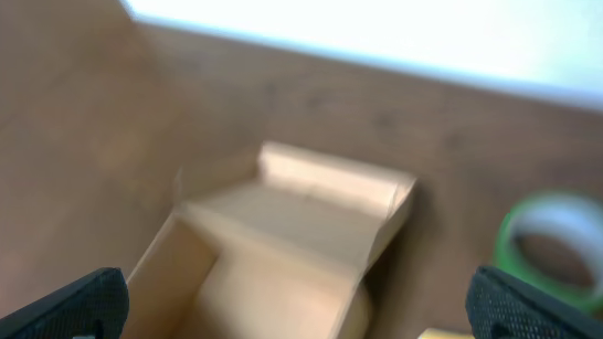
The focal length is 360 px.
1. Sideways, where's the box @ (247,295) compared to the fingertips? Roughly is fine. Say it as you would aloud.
Left: two inches.
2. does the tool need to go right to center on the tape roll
Yes.
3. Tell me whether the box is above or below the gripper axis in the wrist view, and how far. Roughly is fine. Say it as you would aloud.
Down: nine inches.
